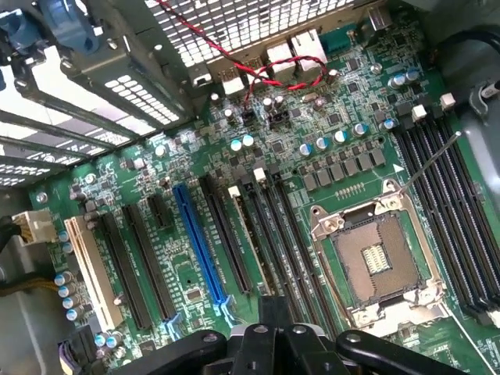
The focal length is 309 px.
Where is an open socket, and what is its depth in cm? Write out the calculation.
Pixel: (383, 261)
Opposite edges: (357, 205), (400, 324)
Span in pixels = sqrt((400 - 357)^2 + (324 - 205)^2) = 127 px
Real span: about 8.7 cm
Distance from the camera = focal length * real span / span in pixels = 309 * 8.7 / 127 = 21.2 cm
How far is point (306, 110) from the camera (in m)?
0.227
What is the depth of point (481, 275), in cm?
21.6
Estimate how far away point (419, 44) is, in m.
0.223
